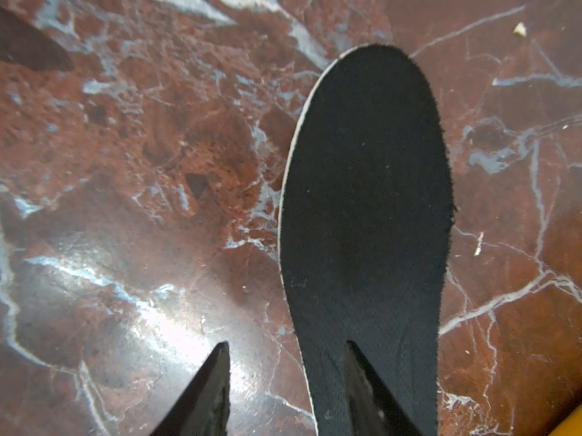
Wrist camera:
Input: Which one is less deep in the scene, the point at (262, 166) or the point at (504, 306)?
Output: The point at (262, 166)
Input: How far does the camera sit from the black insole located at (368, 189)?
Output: 10 centimeters
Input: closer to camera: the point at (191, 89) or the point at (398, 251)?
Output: The point at (191, 89)
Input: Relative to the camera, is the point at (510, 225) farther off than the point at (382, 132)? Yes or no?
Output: Yes
